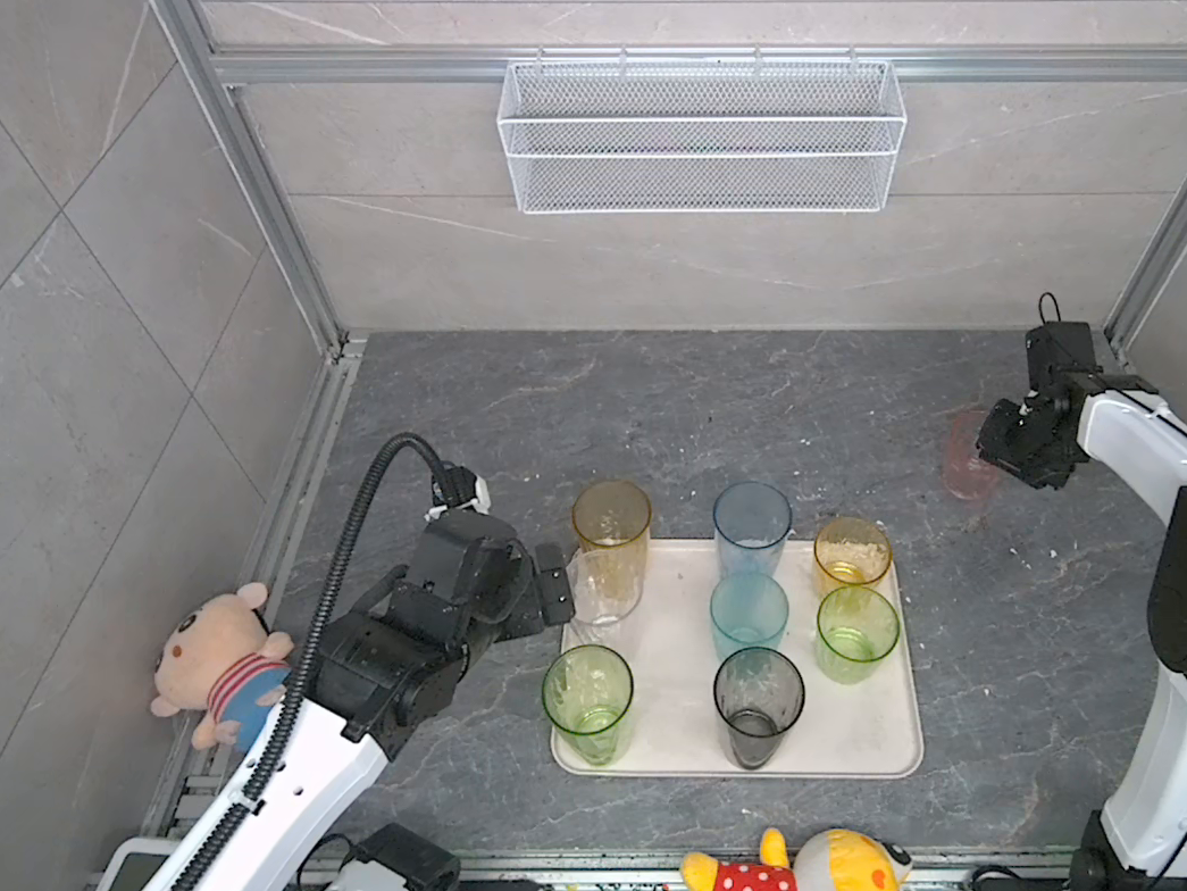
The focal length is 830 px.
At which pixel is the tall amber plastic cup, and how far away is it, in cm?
(611, 546), 85.2 cm
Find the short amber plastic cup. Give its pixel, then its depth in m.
(850, 554), 0.971 m
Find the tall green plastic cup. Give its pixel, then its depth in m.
(587, 704), 0.851 m
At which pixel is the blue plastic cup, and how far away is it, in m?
(753, 517), 0.905 m
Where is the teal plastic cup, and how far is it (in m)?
(746, 608), 0.917 m
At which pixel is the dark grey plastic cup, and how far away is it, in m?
(760, 694), 0.719 m
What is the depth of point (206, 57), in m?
0.914
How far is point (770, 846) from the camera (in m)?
0.774
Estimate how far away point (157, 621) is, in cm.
86.5
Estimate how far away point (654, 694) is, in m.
0.888
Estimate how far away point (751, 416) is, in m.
1.144
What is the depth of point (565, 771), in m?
0.832
